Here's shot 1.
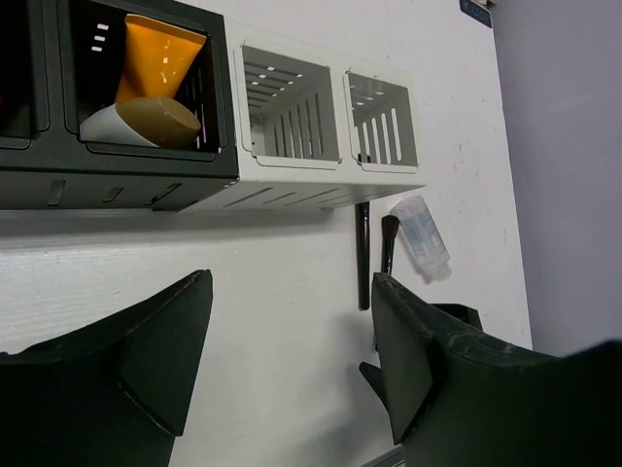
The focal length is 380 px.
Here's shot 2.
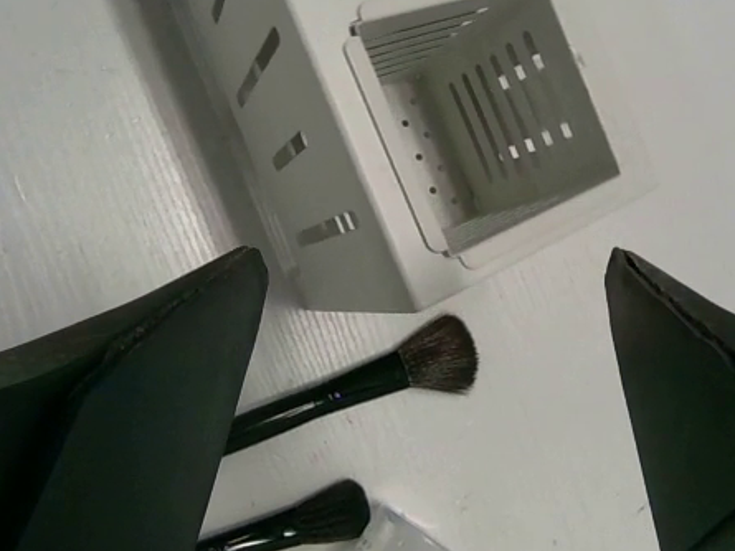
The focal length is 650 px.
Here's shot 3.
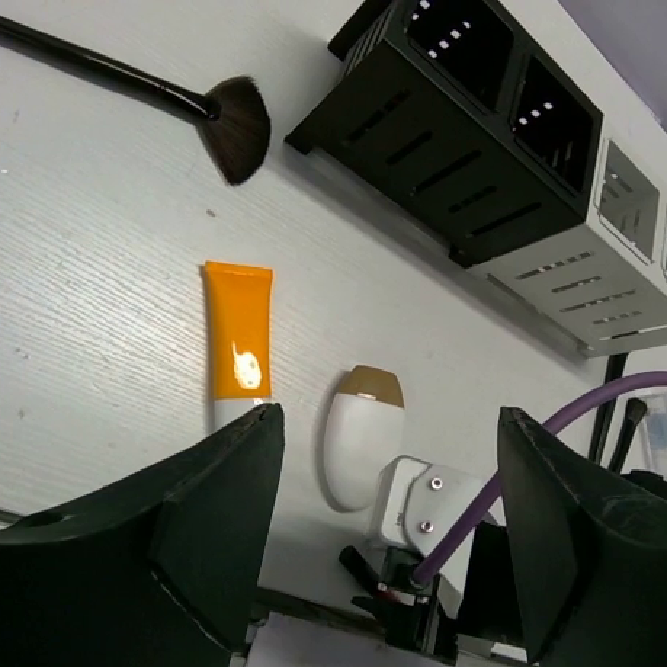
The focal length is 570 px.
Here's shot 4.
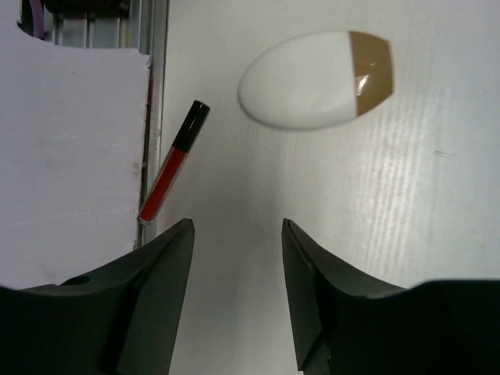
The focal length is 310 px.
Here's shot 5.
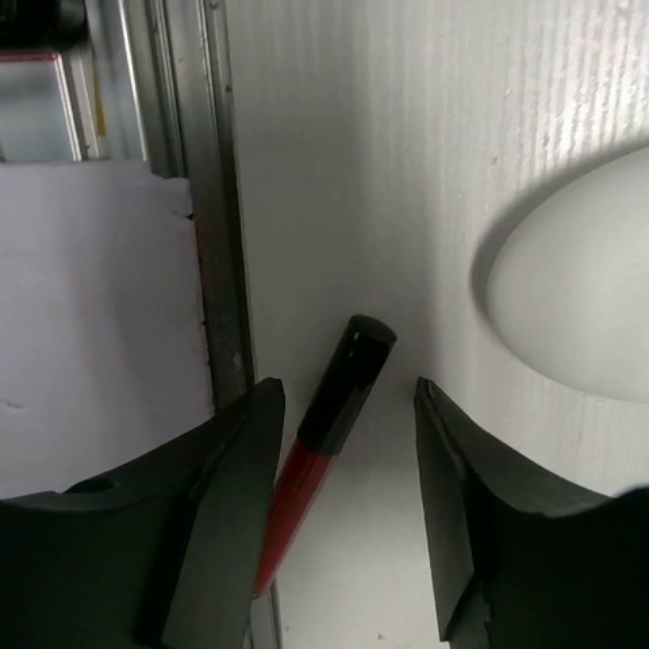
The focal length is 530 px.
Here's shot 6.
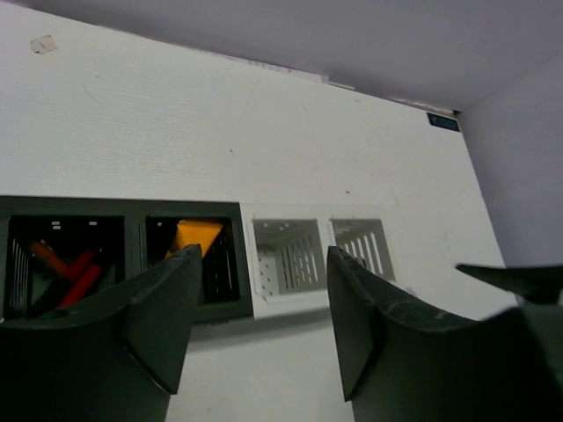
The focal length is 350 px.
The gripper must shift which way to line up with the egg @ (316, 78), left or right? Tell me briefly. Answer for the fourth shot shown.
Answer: Should be right.
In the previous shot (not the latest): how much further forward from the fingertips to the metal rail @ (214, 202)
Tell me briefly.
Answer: 3.0 cm or so.
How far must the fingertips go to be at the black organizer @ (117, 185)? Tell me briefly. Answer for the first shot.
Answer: Around 13.1 cm, I'd say.
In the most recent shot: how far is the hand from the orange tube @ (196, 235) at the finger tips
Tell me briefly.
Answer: Roughly 17.5 cm.
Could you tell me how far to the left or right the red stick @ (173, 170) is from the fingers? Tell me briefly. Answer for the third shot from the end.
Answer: Close to 5.2 cm to the left.
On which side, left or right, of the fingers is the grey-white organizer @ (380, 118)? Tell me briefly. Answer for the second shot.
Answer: The answer is left.
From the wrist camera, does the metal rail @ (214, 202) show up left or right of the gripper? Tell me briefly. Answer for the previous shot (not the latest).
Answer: Should be left.
